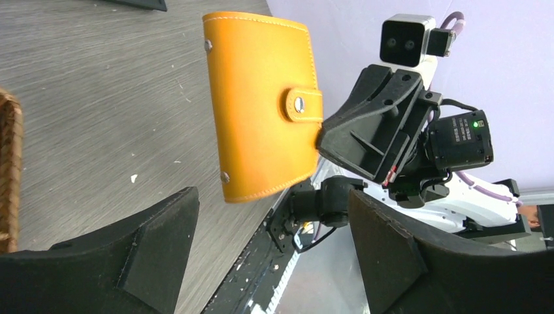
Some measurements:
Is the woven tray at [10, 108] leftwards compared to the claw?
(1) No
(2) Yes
(2)
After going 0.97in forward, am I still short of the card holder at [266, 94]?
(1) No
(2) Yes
(2)
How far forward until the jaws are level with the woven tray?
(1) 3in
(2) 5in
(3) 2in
(1)
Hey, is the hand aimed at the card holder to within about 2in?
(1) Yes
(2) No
(1)
